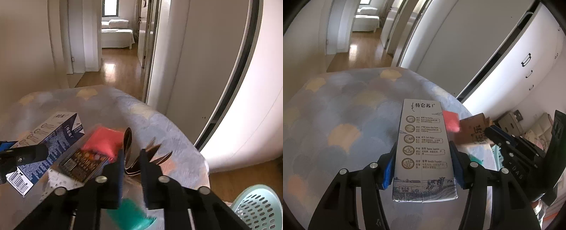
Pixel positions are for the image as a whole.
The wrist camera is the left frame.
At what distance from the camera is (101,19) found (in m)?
1.738

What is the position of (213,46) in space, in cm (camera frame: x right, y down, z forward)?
(30.9, -29.3, 45.3)

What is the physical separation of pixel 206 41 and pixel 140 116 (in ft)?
1.717

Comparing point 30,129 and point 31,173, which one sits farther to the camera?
point 30,129

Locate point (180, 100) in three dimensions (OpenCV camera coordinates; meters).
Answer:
(0.264, -0.101, 0.865)

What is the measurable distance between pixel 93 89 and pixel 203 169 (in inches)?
11.83

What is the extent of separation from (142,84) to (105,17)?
3437mm

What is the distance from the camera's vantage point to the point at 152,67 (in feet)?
2.946

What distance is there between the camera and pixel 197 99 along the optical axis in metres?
0.620

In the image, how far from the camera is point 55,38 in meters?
0.738

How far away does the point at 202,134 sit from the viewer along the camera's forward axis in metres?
0.561

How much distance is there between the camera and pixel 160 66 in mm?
892

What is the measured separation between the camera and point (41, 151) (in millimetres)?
102

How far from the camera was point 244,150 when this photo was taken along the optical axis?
2.244 feet

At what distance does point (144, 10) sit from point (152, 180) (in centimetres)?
268.0

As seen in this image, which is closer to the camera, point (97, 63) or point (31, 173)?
point (31, 173)

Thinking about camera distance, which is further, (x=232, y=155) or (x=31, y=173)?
(x=232, y=155)
